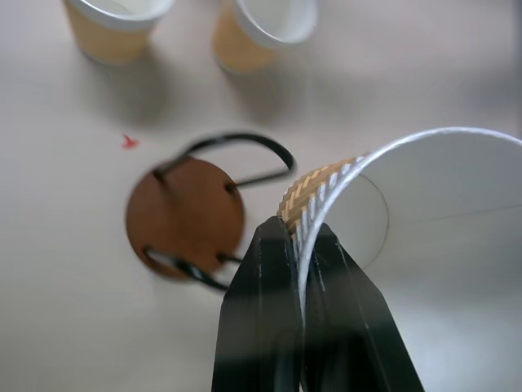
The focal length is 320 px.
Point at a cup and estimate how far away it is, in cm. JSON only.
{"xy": [254, 28], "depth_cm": 24.3}
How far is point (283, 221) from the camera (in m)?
0.084
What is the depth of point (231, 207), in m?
0.298
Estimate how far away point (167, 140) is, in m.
0.289
